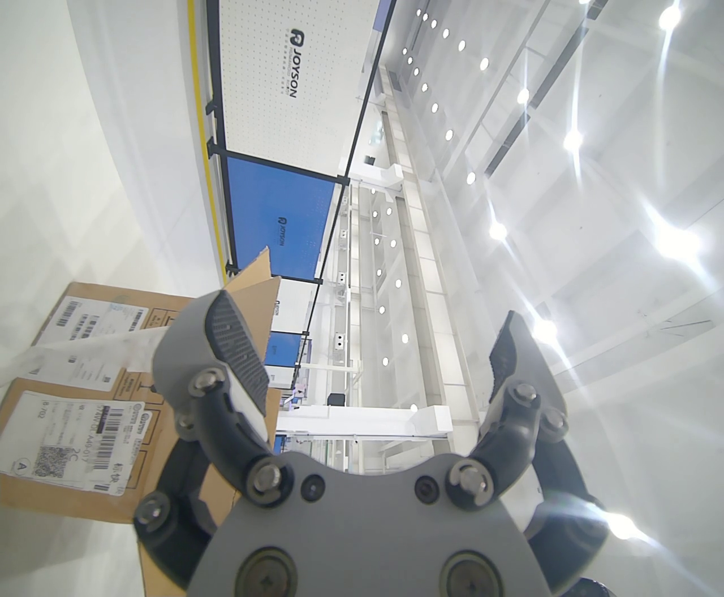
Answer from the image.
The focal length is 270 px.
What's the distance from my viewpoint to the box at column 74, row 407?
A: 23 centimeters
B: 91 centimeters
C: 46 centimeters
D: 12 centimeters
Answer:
A
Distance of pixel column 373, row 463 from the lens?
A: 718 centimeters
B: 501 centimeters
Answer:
A
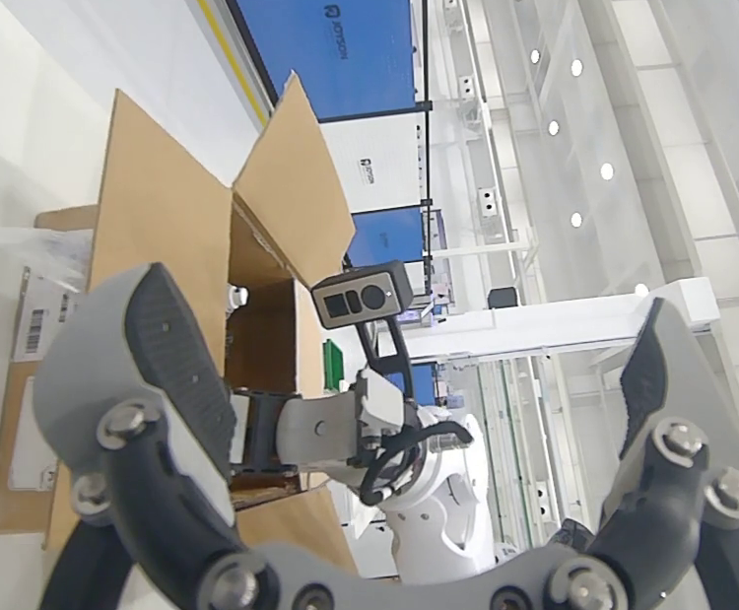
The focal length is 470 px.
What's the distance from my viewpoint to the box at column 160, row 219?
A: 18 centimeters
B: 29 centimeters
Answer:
B
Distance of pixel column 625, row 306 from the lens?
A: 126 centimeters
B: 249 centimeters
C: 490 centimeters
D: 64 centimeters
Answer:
C
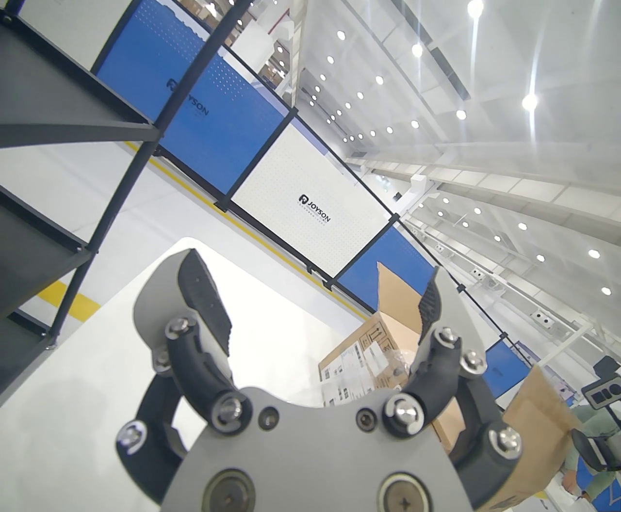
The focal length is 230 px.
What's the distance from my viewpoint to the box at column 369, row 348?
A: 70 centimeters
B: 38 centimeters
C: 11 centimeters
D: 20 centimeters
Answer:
B
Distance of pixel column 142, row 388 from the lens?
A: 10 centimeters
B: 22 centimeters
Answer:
B
